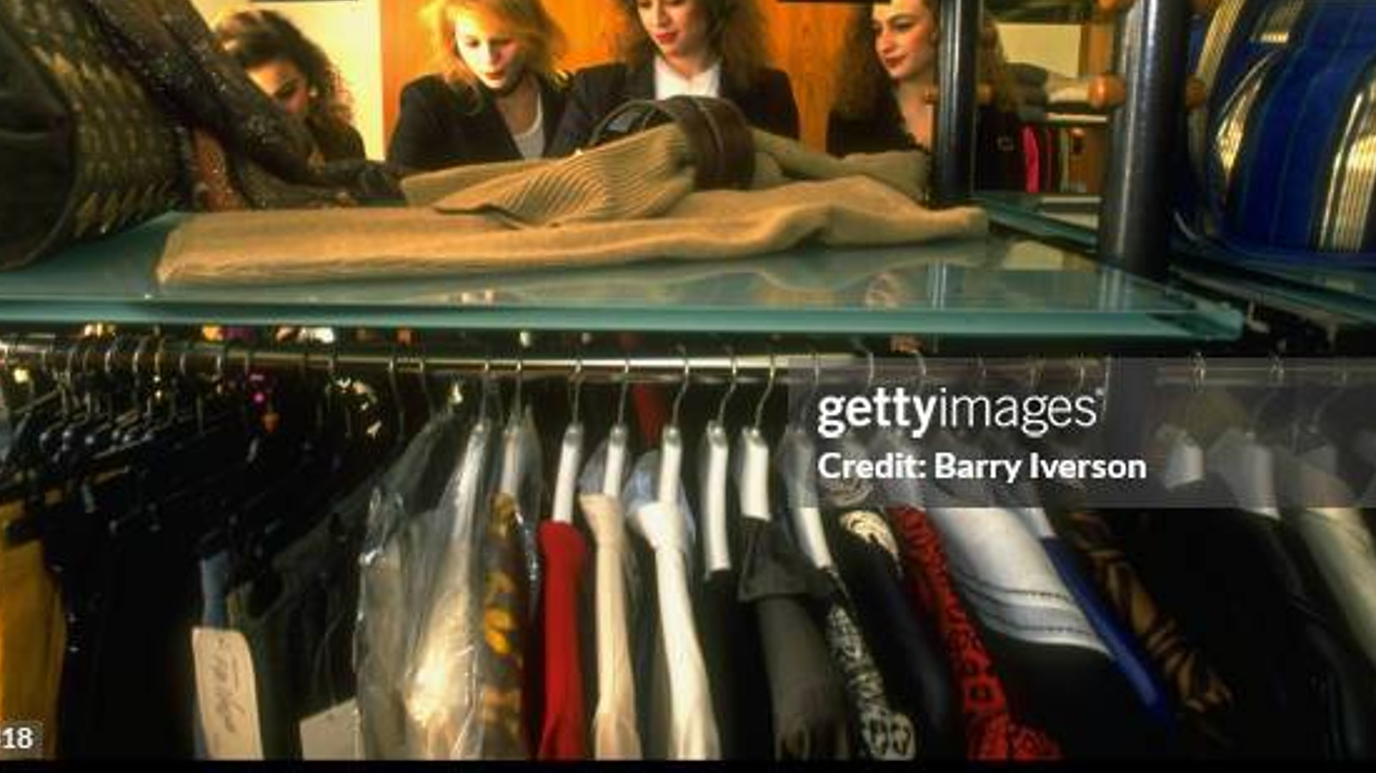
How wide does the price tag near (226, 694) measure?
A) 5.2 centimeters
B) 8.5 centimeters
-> A) 5.2 centimeters
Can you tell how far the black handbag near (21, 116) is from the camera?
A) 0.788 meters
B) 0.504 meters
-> A) 0.788 meters
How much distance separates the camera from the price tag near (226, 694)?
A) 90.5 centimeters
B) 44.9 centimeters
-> A) 90.5 centimeters
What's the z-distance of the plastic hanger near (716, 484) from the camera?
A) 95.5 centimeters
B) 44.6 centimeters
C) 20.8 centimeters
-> A) 95.5 centimeters
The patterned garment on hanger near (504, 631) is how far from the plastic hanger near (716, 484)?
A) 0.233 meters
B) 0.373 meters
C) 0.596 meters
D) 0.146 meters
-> A) 0.233 meters
